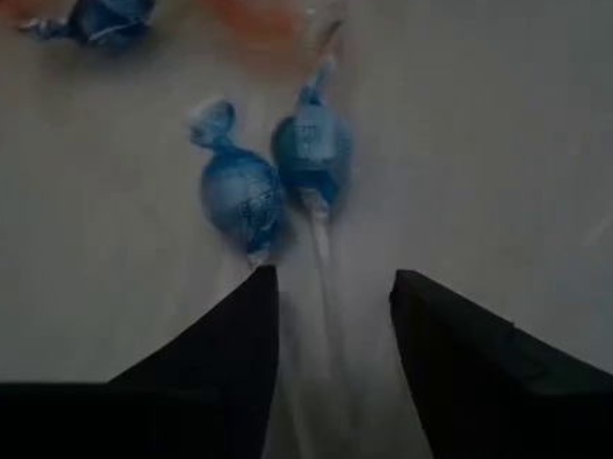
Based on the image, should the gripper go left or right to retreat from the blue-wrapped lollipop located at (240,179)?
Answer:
right
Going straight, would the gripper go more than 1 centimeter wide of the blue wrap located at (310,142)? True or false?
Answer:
true
